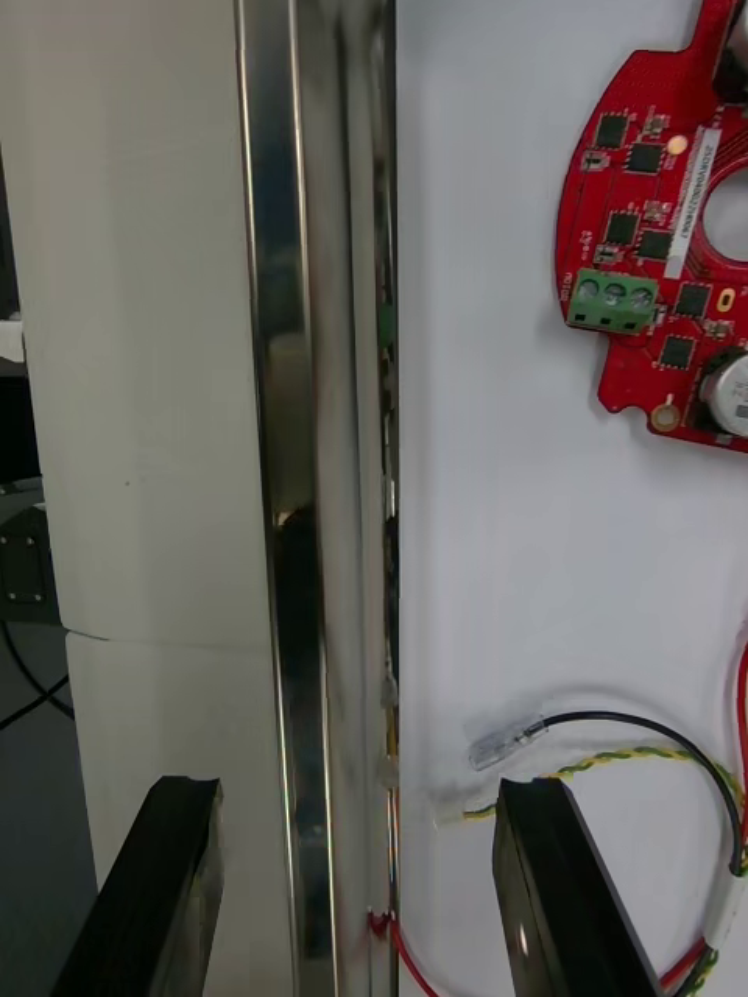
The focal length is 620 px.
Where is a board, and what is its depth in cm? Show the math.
Pixel: (663, 265)
Endpoints: (651, 52), (651, 430)
Span in pixels = 430 - 52 = 378 px
Real span: about 7.4 cm
Distance from the camera = focal length * real span / span in pixels = 620 * 7.4 / 378 = 12.1 cm
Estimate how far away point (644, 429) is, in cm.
13.7
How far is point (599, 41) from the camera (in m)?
0.122
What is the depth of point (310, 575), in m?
0.126
